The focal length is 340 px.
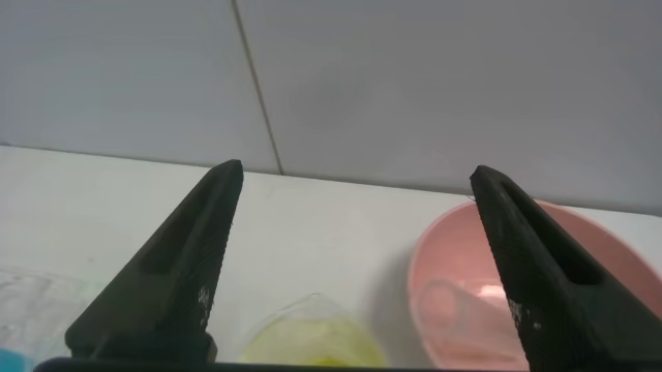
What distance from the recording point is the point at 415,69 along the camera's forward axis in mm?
250

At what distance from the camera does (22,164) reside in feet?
1.417

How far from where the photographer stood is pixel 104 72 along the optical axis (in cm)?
32.0

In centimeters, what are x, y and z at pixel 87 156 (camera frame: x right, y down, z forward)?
(-31.2, -4.3, 43.0)

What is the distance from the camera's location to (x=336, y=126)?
0.310 metres

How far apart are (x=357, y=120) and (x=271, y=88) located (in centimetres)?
8.0

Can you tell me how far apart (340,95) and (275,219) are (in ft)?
0.458

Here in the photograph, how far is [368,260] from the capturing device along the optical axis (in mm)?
302

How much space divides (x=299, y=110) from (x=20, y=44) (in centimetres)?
27.6

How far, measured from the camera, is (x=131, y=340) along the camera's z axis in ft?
0.209

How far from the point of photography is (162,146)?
38.8cm

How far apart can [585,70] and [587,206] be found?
15.3 cm

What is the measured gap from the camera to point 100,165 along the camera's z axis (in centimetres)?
41.8

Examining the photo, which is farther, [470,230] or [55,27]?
[55,27]

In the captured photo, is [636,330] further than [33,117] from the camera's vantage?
No

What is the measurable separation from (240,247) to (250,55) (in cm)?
17.4

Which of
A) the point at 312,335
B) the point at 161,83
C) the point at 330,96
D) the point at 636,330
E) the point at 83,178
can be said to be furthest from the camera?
the point at 83,178

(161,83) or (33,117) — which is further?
(33,117)

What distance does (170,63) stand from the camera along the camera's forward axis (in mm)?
296

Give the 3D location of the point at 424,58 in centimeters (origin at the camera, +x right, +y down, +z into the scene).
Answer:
(6.9, -9.5, 24.2)

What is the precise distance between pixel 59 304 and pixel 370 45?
345 millimetres

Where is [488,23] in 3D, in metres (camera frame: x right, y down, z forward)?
(0.103, -0.108, 0.215)

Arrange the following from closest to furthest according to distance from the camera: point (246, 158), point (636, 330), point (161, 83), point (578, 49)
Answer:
1. point (636, 330)
2. point (578, 49)
3. point (161, 83)
4. point (246, 158)
